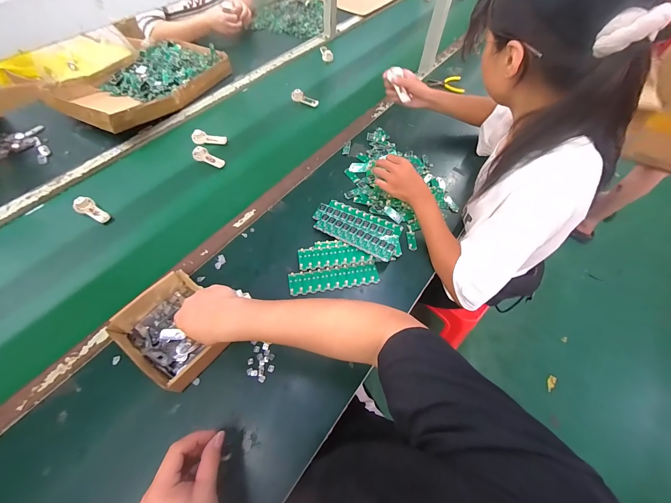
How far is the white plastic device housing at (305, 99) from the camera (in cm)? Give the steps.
Opposite edges: (291, 92), (316, 107)
Physical span ≈ 9.2 cm
Span in pixels = √((316 − 291)² + (107 − 92)²) = 29 px
Focal length ≈ 290 px
Distance = focal length × physical span ÷ span in pixels = 290 × 9.2 ÷ 29 = 92.0 cm
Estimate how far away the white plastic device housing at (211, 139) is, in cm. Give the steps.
Opposite edges: (191, 135), (225, 144)
Physical span ≈ 10.0 cm
Span in pixels = √((225 − 191)² + (144 − 135)²) = 35 px
Distance = focal length × physical span ÷ span in pixels = 290 × 10.0 ÷ 35 = 82.9 cm
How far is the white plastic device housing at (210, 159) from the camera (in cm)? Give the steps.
Opposite edges: (192, 150), (225, 164)
Physical span ≈ 9.5 cm
Span in pixels = √((225 − 192)² + (164 − 150)²) = 36 px
Distance = focal length × physical span ÷ span in pixels = 290 × 9.5 ÷ 36 = 76.5 cm
